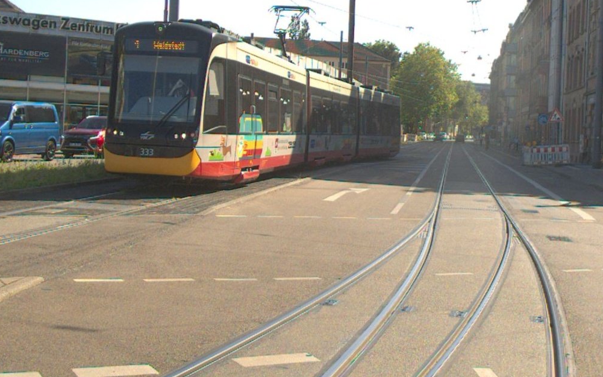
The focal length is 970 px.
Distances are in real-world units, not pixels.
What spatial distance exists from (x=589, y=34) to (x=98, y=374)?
54.6 meters

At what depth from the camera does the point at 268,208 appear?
19186mm

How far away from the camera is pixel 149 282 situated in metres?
9.97

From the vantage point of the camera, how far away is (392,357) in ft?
23.5

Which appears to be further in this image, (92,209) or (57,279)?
(92,209)

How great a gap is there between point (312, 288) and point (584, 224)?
10.8 meters

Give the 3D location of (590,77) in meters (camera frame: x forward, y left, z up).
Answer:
(55.14, -16.62, 6.08)

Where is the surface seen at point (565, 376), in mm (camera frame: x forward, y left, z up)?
(6825, -1857, -1258)

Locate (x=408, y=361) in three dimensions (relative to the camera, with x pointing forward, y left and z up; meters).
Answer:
(7.06, -0.77, -1.18)

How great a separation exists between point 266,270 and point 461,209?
35.5 ft

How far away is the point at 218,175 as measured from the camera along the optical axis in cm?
2070

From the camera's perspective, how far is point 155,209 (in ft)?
60.1

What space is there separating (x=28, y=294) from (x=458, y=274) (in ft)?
16.5

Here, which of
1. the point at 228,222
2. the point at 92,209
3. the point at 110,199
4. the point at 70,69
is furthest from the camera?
the point at 70,69

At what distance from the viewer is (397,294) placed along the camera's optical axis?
9.95 metres

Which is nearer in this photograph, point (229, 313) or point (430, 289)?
point (229, 313)

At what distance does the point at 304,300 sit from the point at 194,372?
9.76ft

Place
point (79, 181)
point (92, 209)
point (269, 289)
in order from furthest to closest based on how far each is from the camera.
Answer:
1. point (79, 181)
2. point (92, 209)
3. point (269, 289)

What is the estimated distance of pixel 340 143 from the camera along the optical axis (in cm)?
3829

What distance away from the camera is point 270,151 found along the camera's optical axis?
25.6 metres

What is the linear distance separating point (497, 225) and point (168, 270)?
27.6ft

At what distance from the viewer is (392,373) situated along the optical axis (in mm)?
6735

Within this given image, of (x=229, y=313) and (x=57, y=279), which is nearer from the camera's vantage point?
(x=229, y=313)
